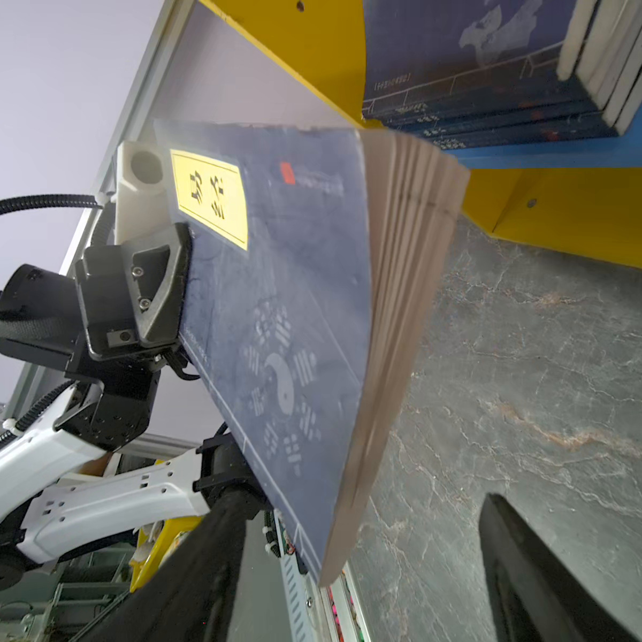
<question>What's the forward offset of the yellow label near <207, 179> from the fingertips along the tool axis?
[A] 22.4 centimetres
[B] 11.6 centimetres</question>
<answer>B</answer>
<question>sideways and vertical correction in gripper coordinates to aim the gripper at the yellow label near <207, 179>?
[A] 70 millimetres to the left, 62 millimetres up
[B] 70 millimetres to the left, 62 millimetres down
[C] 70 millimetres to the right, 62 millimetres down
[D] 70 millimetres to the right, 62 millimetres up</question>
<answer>A</answer>
